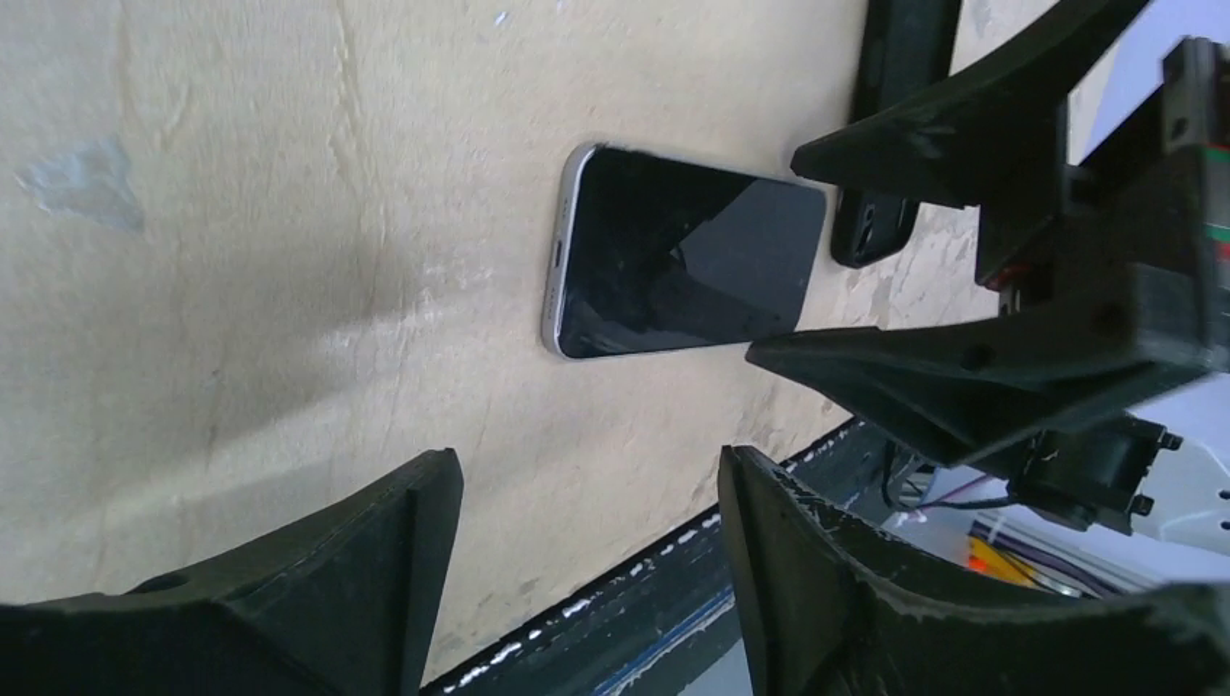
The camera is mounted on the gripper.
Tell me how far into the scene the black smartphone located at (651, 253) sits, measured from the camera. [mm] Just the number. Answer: 221
